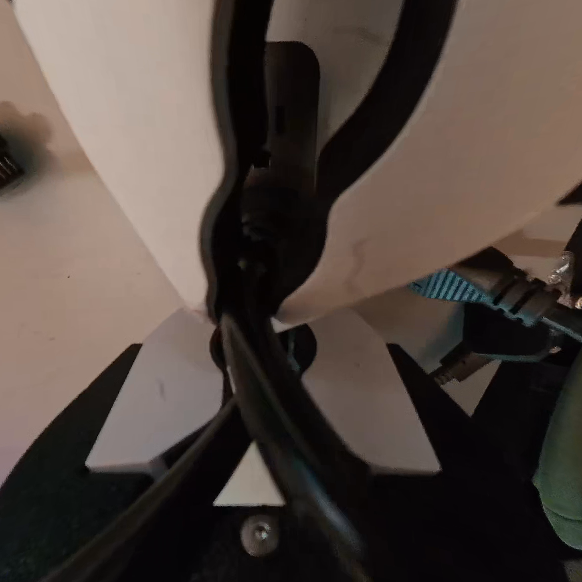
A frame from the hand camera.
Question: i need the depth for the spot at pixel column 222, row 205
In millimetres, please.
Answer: 46 mm, roughly.

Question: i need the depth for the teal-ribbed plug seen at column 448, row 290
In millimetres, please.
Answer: 149 mm, roughly.

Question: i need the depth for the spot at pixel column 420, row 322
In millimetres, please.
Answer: 192 mm, roughly.

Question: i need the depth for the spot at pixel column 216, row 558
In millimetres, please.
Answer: 43 mm, roughly.

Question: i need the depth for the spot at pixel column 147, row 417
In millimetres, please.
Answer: 67 mm, roughly.

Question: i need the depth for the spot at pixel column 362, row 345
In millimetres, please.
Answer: 94 mm, roughly.

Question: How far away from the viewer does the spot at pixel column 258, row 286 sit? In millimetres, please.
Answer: The camera is 73 mm from the spot at pixel column 258, row 286.

